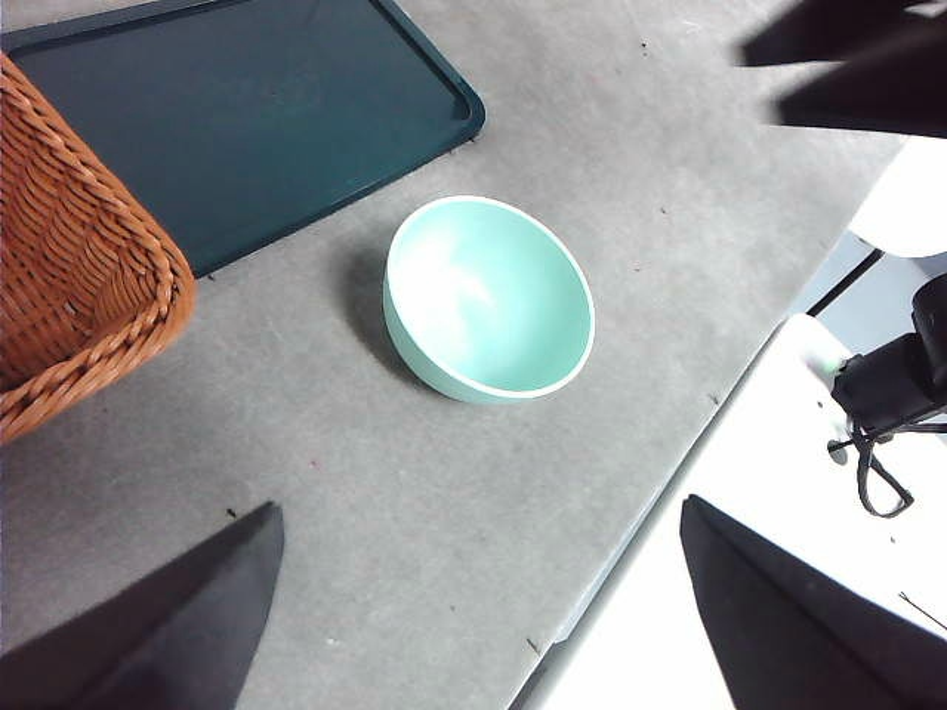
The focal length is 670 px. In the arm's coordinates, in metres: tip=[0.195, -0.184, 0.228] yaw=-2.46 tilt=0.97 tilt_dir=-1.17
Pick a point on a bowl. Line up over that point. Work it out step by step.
Bowl: at (490, 295)
Spot straight below the gripper: (309, 668)
Offset right in the picture ≈ 0.083 m
Offset up in the picture ≈ 0.216 m
Picture right, in the arm's axes = (cos(yaw), sin(yaw)) = (cos(-2.46), sin(-2.46)) = (-0.777, -0.630)
Picture up, in the arm's axes = (-sin(yaw), cos(yaw)) = (0.630, -0.777)
Move = offset right × picture right + offset up × picture up = 0.083 × (-0.777, -0.630) + 0.216 × (0.630, -0.777) = (0.072, -0.220) m
Target = tip + move = (0.195, -0.184) + (0.072, -0.220) = (0.267, -0.404) m
Distance to move = √(0.072² + (-0.220)²) = 0.231 m
Lined up already (within 0.02 m)? 0.231 ≥ 0.02, so no
